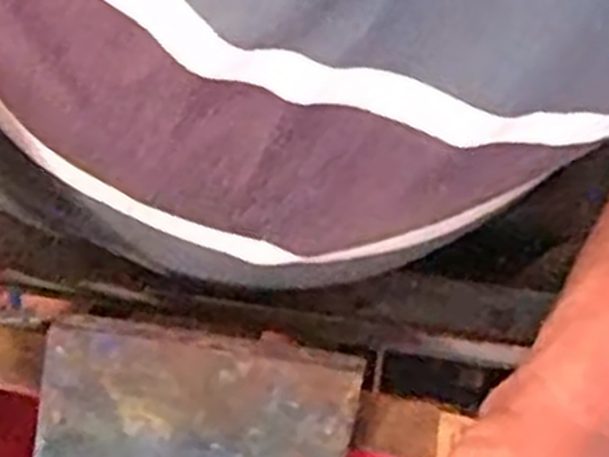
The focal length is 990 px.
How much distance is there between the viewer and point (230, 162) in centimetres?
35.7

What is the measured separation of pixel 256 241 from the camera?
39.5 cm

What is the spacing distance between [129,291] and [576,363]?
0.184 meters

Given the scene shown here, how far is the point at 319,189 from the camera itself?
36.7cm

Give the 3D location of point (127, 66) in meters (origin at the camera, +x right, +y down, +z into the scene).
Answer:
(-0.060, -0.056, 0.335)

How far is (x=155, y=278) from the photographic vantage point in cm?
44.3

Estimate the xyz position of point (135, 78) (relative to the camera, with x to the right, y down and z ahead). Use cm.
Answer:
(-5.8, -5.2, 33.6)

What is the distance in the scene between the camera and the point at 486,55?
12.49 inches

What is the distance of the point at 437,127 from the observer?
34.2 cm

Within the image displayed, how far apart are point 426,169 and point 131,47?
112mm

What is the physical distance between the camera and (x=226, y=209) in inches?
14.87

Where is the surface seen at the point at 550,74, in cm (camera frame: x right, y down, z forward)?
(7.4, -4.8, 32.1)

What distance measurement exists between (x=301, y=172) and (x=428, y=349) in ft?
0.469

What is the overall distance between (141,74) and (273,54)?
5.0cm

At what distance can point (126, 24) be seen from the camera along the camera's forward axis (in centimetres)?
32.6

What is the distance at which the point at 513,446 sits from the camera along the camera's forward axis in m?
0.392
